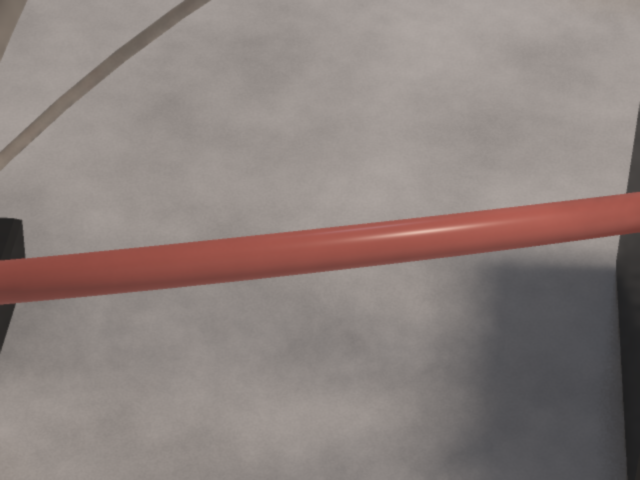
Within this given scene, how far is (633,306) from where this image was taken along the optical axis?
2.025ft

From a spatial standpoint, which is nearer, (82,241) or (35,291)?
(35,291)

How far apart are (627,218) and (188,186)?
0.763 feet

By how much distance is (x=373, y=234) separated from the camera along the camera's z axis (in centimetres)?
48.3

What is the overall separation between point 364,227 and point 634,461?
147mm

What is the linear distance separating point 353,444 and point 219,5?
258 millimetres

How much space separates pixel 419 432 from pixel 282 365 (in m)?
0.052

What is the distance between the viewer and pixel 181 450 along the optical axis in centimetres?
60.9

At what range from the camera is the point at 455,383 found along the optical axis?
635 mm

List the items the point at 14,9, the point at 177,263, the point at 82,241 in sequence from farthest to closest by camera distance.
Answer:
the point at 82,241 > the point at 14,9 > the point at 177,263

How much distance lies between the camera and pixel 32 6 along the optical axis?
806 mm

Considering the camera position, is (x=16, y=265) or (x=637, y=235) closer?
(x=16, y=265)

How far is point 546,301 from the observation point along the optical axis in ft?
2.193

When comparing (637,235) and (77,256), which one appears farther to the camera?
(637,235)

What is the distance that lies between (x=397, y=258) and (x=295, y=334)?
0.171 metres

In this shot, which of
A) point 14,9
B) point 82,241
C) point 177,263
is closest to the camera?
point 177,263

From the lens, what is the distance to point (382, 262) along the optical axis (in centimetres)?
48.5

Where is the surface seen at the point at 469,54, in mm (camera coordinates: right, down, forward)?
(59, -73, 786)

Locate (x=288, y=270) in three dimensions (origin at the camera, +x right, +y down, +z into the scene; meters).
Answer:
(-0.008, 0.007, 0.478)

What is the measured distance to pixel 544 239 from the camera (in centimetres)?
50.4

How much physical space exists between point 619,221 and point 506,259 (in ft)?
0.554

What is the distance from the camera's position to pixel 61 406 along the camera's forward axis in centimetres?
62.3

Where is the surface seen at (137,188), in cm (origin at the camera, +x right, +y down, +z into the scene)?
(-6.5, -1.8, 71.2)
